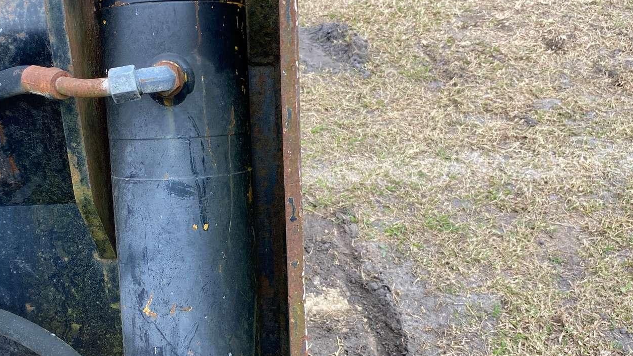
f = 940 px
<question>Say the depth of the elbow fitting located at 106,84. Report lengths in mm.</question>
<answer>758 mm</answer>
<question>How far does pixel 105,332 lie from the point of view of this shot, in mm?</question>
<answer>994 mm</answer>
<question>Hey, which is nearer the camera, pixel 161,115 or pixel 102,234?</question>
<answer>pixel 161,115</answer>
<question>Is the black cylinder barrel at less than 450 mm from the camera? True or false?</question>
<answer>false</answer>
